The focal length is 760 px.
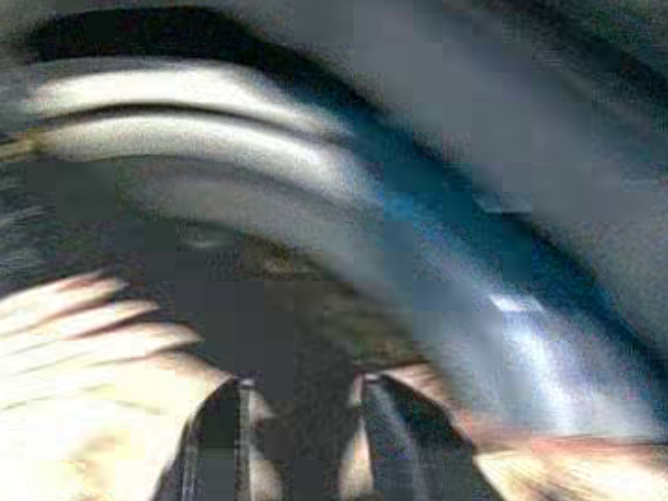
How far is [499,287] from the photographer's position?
46.9 cm

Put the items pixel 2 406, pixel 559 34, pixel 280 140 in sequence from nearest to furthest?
pixel 2 406 → pixel 559 34 → pixel 280 140

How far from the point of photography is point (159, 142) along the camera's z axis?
1.616 feet

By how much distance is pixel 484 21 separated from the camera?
1.410 feet

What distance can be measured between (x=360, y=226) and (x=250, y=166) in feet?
0.286

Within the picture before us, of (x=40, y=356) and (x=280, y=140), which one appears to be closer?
(x=40, y=356)

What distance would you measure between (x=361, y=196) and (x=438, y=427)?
1.419 feet

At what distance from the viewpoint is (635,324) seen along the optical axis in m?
0.401

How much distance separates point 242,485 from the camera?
8.2 centimetres

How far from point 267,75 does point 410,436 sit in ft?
1.502

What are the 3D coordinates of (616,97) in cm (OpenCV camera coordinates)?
(13.6, -7.4, 39.5)

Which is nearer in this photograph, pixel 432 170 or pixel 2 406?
pixel 2 406

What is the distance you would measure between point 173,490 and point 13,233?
0.123m

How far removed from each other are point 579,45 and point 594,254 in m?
0.106

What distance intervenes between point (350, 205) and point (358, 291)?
6.3 centimetres

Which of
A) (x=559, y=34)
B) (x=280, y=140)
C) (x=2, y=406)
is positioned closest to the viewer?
(x=2, y=406)

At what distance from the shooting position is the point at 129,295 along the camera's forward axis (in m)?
0.174

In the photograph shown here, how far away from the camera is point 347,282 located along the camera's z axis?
0.554 metres

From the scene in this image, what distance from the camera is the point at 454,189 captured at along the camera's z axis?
1.557ft

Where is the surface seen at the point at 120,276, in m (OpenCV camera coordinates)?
(-0.052, 0.006, 0.178)

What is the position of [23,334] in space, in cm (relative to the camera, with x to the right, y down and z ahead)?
(-6.9, 1.8, 15.9)

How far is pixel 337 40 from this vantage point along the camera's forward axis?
0.492 metres

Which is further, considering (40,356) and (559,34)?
(559,34)
